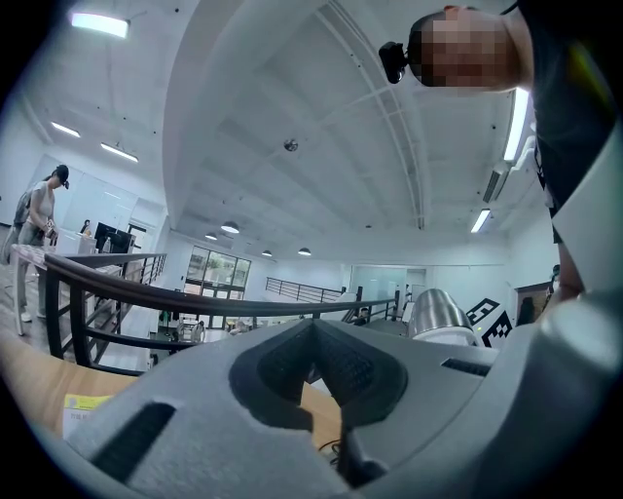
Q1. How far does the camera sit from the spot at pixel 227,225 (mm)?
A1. 3650mm

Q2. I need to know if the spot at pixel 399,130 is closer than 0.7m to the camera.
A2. no

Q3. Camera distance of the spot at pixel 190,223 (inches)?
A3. 223.1in

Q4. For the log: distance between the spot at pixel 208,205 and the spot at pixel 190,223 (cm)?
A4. 162.3cm

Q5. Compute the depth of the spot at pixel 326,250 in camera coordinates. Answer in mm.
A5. 6358mm

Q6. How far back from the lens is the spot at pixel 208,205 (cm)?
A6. 521.0cm

